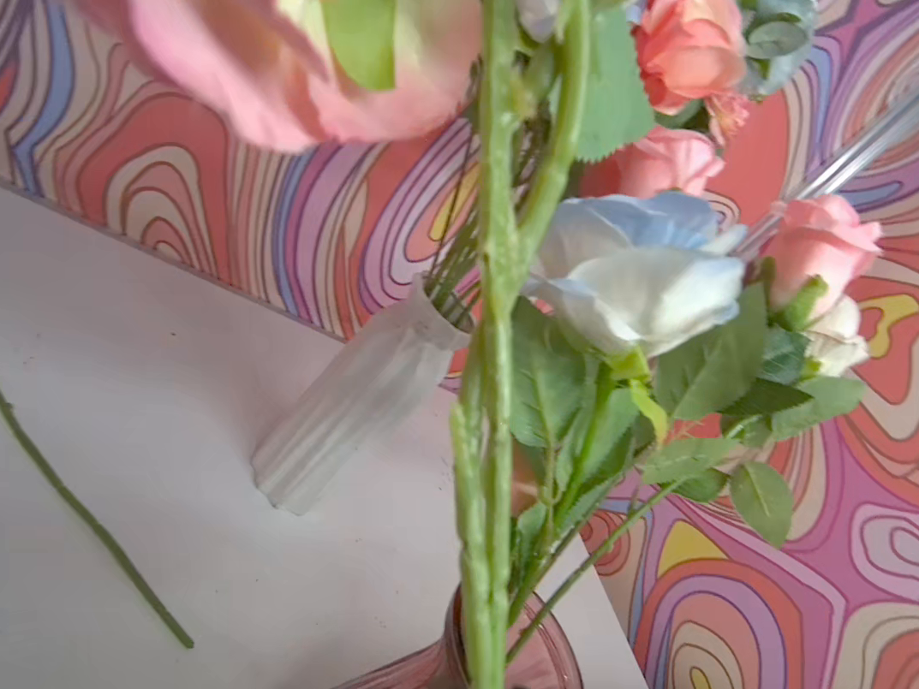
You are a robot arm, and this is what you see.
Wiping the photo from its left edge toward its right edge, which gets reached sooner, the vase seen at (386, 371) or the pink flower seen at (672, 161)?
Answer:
The vase.
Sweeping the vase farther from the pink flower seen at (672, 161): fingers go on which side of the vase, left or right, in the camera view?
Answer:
Right.
